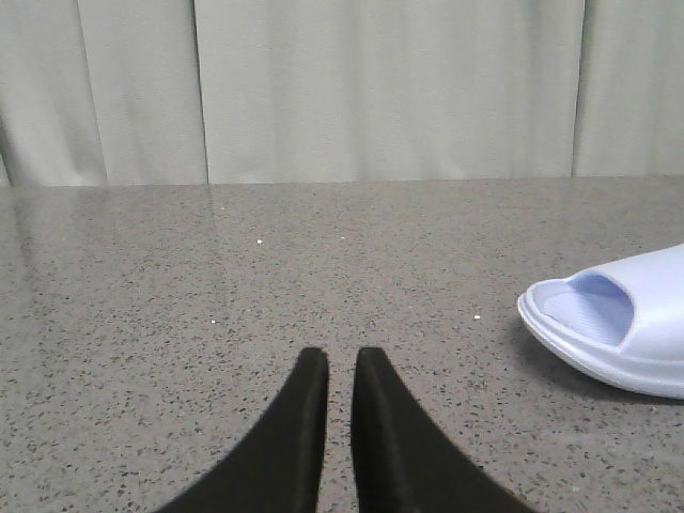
Operator: If you want to line up with the slipper at pixel (611, 320), is it a left or a right move?
(A) right
(B) left
Robot: A
Operator: The slipper at pixel (611, 320): still ahead of the fingertips after they advance 8 centimetres in the direction they face?
(A) No
(B) Yes
Robot: B
